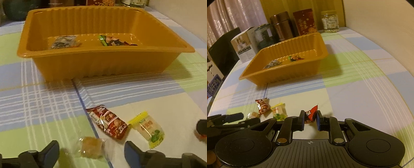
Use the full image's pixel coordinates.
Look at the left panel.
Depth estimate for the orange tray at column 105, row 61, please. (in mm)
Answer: ~235 millimetres.
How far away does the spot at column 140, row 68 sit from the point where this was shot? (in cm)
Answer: ~27.0 centimetres.
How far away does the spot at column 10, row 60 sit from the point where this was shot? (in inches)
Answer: ~10.9 inches.
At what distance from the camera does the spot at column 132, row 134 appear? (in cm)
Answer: ~19.0 centimetres.
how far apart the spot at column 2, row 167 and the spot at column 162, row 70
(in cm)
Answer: ~28.3 centimetres.
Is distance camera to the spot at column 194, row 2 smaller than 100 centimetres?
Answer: Yes.
